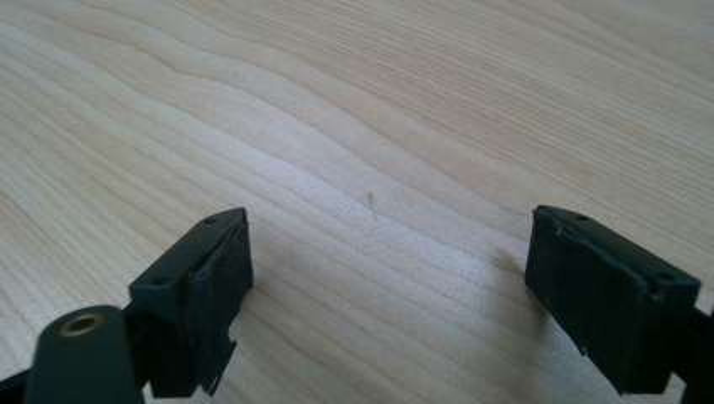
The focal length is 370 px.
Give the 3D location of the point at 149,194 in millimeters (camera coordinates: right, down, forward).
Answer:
(-66, -2, 116)

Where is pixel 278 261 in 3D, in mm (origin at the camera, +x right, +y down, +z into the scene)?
(-22, 17, 105)

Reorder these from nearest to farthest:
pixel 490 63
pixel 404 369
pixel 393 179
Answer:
pixel 404 369, pixel 393 179, pixel 490 63

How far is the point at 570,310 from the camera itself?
7.5 centimetres

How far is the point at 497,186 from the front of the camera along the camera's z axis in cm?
11.8

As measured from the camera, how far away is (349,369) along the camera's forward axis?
3.59 inches

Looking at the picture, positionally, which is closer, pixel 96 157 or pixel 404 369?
pixel 404 369

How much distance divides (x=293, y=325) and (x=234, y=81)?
96 millimetres

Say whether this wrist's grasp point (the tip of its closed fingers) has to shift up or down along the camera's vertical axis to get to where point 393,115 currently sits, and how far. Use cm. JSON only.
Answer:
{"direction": "up", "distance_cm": 3.8}

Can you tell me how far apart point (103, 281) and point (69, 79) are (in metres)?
0.090

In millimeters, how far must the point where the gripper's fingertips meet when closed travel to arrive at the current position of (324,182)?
24

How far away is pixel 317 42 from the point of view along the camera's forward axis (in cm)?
15.3

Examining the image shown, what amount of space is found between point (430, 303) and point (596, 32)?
14.2cm

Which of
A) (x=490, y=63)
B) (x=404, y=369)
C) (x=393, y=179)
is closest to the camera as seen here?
(x=404, y=369)

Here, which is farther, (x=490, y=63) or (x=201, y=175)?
(x=490, y=63)

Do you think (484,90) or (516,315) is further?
(484,90)

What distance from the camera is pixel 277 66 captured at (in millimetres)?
145

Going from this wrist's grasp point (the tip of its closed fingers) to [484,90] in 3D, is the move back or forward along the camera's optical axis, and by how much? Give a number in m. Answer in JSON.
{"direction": "forward", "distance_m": 0.027}

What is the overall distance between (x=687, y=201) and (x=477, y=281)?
0.076 metres

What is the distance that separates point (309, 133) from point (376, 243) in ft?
0.154

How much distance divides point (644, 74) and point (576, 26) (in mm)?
35

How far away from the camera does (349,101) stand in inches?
5.35

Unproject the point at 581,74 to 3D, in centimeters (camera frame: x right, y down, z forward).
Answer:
(8.9, -5.0, 14.3)

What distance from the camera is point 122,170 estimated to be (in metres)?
0.121

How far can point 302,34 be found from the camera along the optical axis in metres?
0.155

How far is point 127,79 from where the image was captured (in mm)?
142

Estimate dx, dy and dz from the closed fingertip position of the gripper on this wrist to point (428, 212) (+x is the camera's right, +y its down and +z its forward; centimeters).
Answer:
(1.3, -0.3, 0.1)
